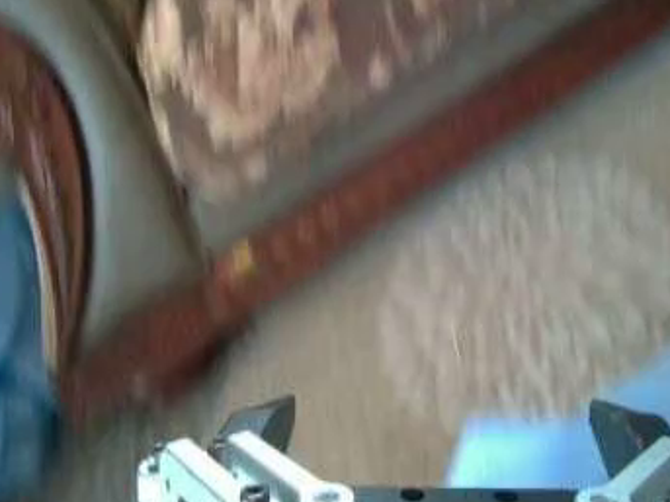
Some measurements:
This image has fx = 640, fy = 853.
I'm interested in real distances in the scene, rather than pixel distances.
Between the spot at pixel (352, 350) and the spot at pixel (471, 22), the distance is 412 mm.
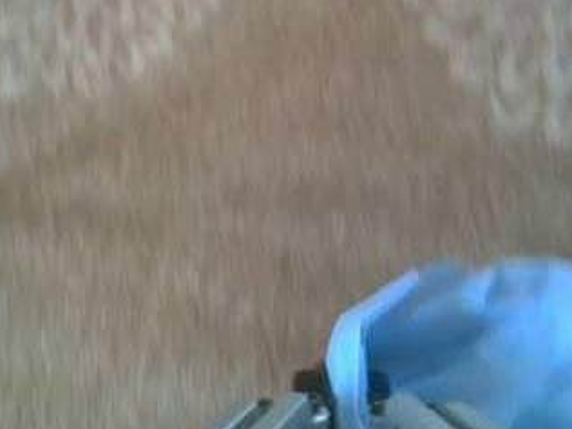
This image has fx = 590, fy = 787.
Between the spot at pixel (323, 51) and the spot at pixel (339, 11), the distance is 48 mm.
